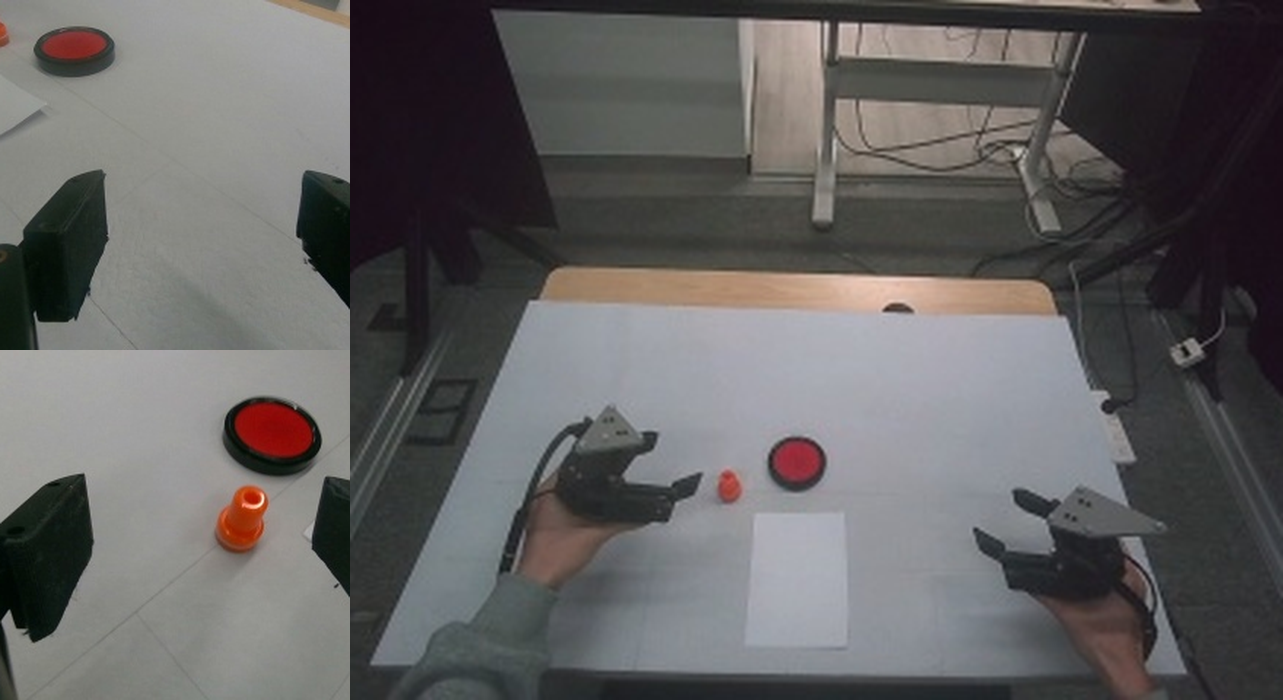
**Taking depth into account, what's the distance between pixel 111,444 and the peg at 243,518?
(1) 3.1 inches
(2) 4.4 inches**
2

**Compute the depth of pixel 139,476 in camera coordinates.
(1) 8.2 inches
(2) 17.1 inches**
1

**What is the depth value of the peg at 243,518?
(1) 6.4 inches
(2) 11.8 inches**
1

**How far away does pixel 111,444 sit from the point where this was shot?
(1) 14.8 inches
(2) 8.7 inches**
2

